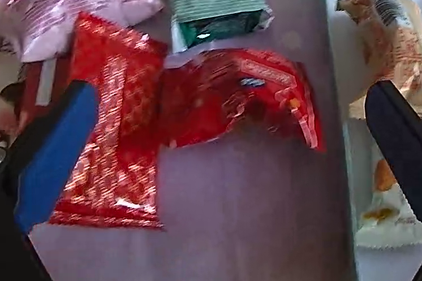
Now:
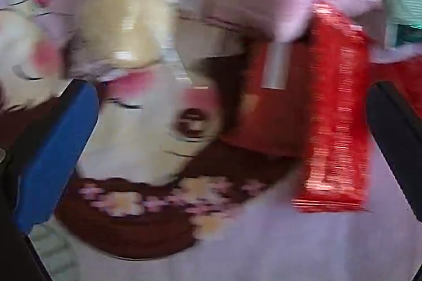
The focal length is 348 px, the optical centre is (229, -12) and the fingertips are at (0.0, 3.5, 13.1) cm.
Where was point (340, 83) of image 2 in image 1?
[105, 93]
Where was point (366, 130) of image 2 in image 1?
[153, 141]
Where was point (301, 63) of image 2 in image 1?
[68, 78]
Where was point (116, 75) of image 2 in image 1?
out of view
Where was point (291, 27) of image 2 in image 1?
[44, 44]
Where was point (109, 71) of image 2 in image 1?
out of view
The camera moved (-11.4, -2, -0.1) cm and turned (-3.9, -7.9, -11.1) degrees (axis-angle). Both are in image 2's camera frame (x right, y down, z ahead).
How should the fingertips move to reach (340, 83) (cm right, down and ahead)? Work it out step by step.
In image 1: (105, 93)
Lens distortion: too large to triangulate
Depth by eye ≈ 17.9 cm
Right of the camera ≈ 6.1 cm
Down from the camera ≈ 5.2 cm
Offset = (right, down, depth) − fingertips = (6.1, 5.2, 17.9) − (0.0, 3.5, 13.1) = (6.1, 1.7, 4.8) cm
Between the fingers? no
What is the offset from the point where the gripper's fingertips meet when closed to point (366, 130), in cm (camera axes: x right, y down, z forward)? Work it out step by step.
In image 1: (153, 141)
Lens distortion: too large to triangulate
Depth by eye ≈ 17.1 cm
Right of the camera ≈ 7.6 cm
Down from the camera ≈ 7.9 cm
Offset = (right, down, depth) − fingertips = (7.6, 7.9, 17.1) − (0.0, 3.5, 13.1) = (7.6, 4.4, 4.0) cm
Between the fingers? no
